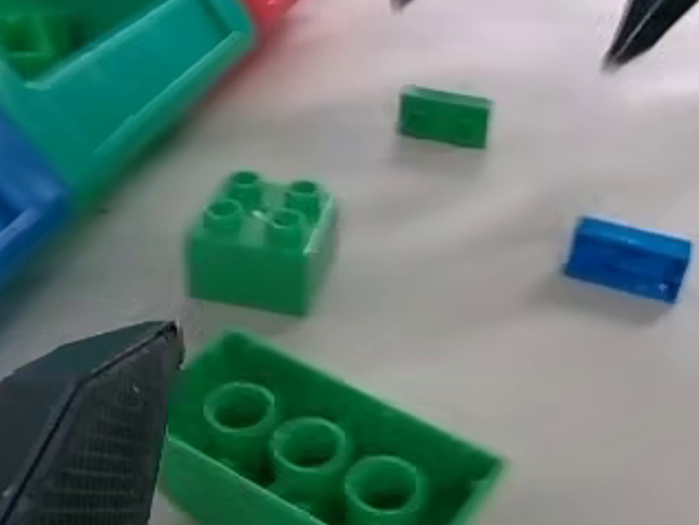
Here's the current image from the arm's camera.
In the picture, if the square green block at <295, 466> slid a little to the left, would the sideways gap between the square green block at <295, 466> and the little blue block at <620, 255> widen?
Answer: yes
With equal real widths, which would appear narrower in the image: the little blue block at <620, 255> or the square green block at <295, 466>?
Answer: the little blue block
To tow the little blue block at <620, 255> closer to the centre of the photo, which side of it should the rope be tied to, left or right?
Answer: left
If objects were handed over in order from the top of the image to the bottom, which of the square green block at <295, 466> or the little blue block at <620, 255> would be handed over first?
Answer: the little blue block
